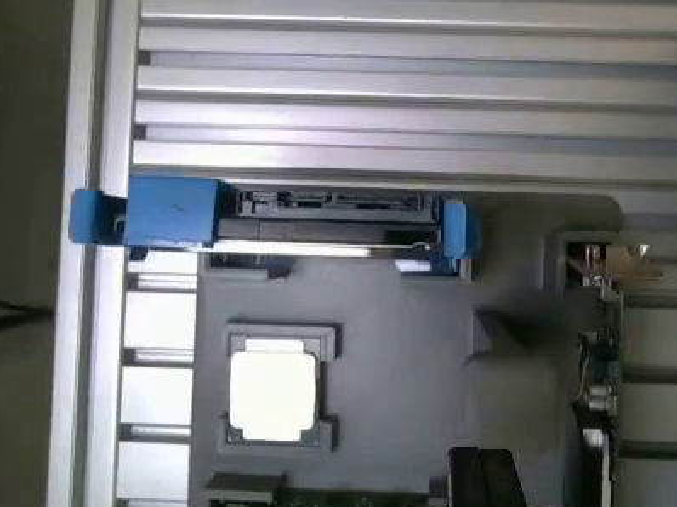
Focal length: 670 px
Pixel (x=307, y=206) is 157 mm above the tabletop.
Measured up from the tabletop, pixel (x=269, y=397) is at 24 mm.
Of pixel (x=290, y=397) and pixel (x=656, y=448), pixel (x=290, y=397) is higher.
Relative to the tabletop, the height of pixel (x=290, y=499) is 23 mm.
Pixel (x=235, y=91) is 0 mm above the tabletop.
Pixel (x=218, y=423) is 22 mm above the tabletop.
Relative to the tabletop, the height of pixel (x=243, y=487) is 30 mm.
